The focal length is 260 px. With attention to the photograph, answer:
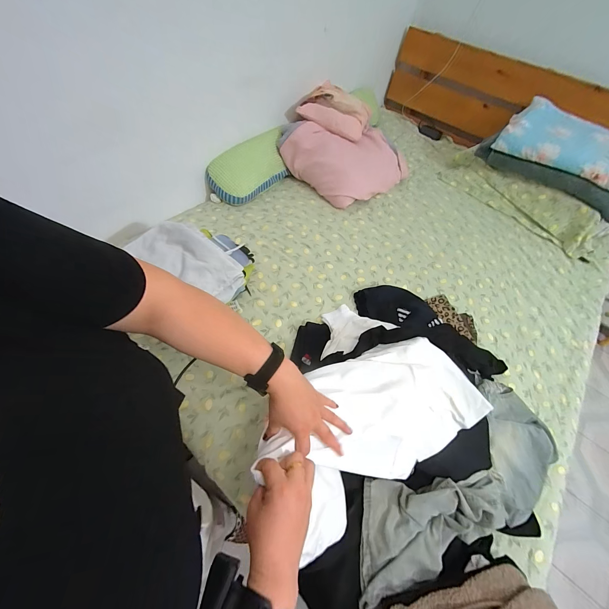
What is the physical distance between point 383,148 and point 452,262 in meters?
0.58

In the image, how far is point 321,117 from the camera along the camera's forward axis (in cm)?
112.5

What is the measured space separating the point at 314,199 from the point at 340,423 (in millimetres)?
969

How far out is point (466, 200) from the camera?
1265mm

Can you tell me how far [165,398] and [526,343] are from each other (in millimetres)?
1070

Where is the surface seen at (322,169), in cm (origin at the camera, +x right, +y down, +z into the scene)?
(7.7, -56.8, 110.8)

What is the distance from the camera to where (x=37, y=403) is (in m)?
0.38

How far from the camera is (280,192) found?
1.18m

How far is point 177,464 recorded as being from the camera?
43.2 centimetres

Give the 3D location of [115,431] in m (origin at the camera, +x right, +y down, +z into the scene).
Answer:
(-0.301, 0.201, 0.420)

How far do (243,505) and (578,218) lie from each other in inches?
62.69

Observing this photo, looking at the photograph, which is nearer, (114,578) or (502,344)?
(114,578)

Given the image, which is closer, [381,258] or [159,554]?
[159,554]

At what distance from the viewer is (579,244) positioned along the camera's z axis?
43.32 inches

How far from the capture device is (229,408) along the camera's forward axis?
690mm

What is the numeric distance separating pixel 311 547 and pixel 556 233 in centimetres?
147.7

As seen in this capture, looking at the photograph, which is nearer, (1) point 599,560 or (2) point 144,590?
(2) point 144,590

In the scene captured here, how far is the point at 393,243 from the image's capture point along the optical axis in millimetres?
1070

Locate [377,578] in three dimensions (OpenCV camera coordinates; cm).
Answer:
(14.2, 53.2, 51.2)

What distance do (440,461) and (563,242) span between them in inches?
45.75

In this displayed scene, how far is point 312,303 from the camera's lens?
88.8 centimetres

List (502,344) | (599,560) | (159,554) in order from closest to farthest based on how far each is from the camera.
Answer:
(159,554)
(502,344)
(599,560)

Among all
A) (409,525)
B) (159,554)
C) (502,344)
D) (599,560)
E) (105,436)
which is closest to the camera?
(159,554)
